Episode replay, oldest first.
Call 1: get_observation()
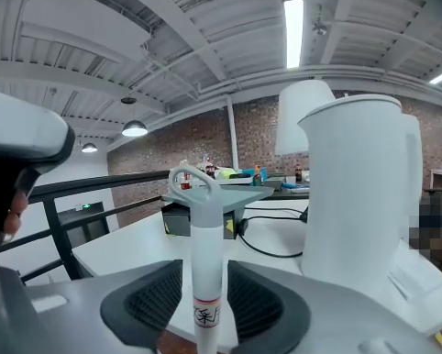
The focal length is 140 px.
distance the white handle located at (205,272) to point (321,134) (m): 0.2
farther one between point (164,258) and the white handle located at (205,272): point (164,258)
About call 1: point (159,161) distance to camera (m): 3.7
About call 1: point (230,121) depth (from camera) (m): 2.8
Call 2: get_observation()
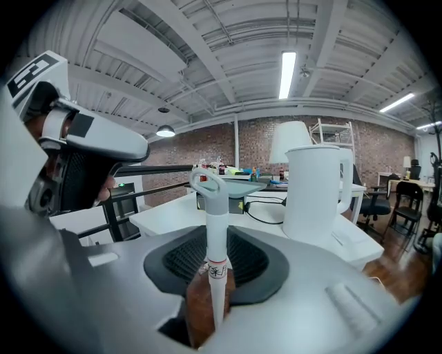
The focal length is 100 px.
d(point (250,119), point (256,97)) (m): 0.7
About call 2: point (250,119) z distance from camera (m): 2.7
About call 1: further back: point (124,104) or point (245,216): point (124,104)
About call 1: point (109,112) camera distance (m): 2.9
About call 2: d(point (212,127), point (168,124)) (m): 2.2
